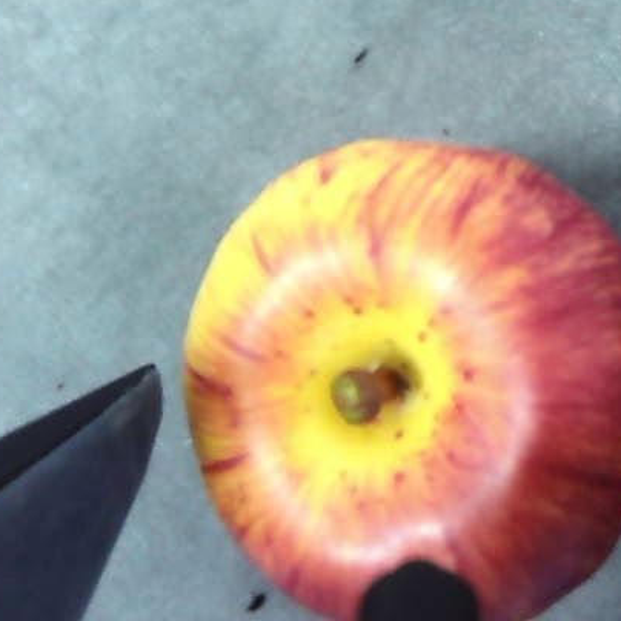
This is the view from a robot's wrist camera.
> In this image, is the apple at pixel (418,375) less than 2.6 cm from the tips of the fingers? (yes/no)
no
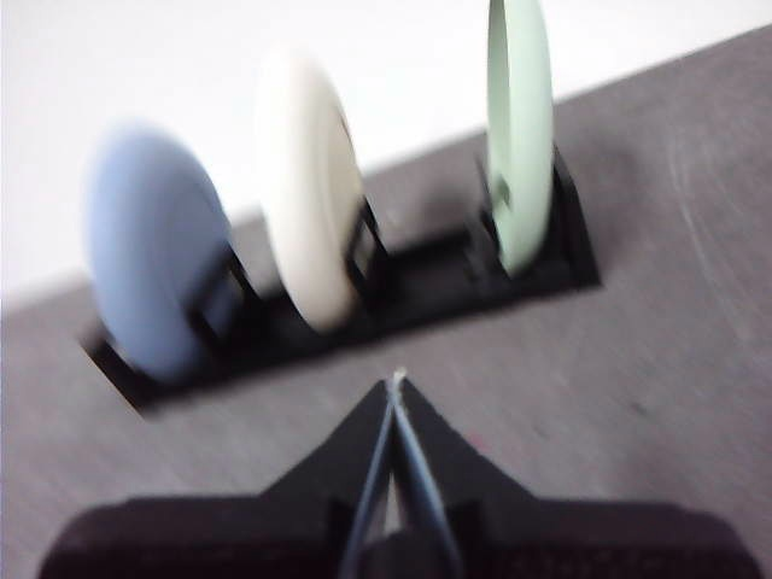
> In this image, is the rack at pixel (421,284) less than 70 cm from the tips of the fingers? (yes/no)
yes
